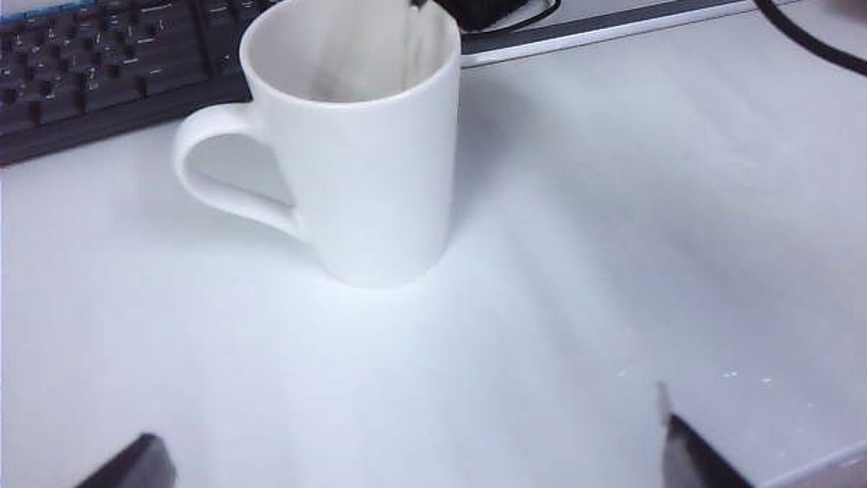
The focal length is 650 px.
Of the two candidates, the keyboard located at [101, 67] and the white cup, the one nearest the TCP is the white cup.
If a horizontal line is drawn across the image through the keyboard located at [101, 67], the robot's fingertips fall below it.
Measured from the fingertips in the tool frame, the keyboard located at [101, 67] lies 8.7 inches left, 2.1 inches down and 12.6 inches forward.
